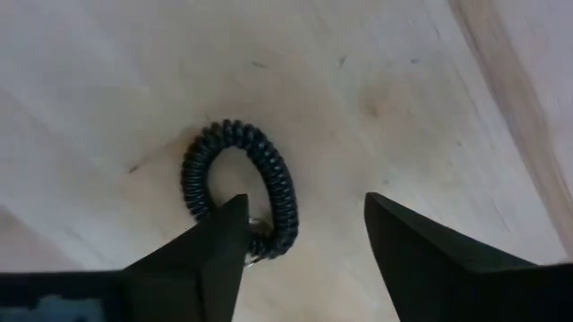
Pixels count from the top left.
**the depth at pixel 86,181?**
11.6 cm

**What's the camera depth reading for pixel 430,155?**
10.6 cm

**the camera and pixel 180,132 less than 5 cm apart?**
No

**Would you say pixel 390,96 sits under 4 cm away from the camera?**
No

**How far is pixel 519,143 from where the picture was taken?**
10.3 cm

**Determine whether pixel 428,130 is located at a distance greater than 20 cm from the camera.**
No

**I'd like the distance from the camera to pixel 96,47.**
9.4 cm

